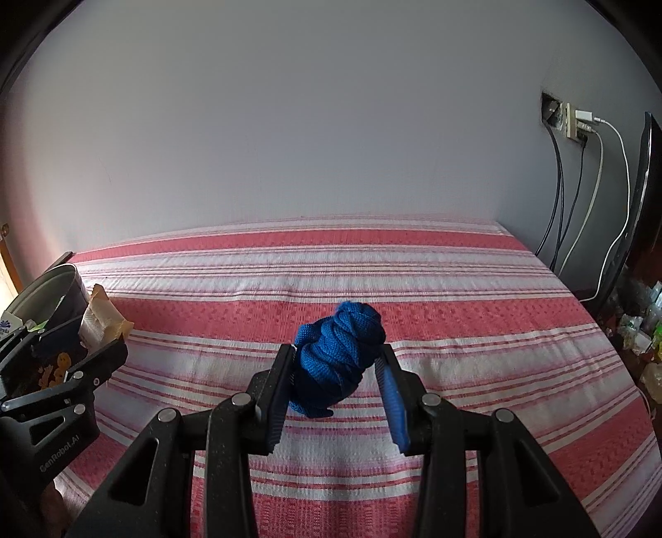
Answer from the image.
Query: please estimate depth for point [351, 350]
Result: 9.6 cm.
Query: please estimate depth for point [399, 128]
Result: 34.0 cm.
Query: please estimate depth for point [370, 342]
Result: 10.0 cm.
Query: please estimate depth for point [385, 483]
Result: 11.0 cm.
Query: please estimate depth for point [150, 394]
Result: 15.0 cm.
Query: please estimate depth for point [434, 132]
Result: 34.1 cm.
